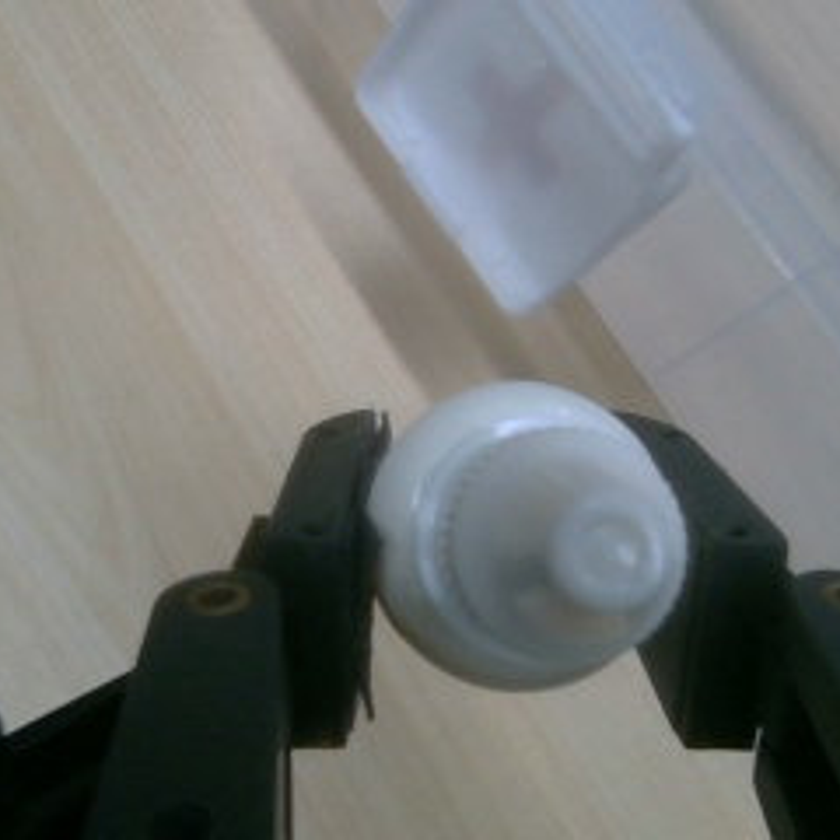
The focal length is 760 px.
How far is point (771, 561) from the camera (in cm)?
7.3
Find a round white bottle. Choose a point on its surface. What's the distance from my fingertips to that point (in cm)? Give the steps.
Where the fingertips would meet: at (478, 464), depth ≈ 11.2 cm
Round white bottle: at (526, 533), depth ≈ 7.0 cm
Ahead = object depth - fingertip depth = 7.0 - 11.2 = -4.2 cm
Right of the fingertips ≈ 0.1 cm
Down from the fingertips ≈ 0.4 cm
Total distance = √(ahead² + right² + down²) = √((-4.2)² + 0.1² + 0.4²) = 4.2 cm
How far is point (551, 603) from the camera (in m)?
0.069
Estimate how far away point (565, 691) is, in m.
0.210
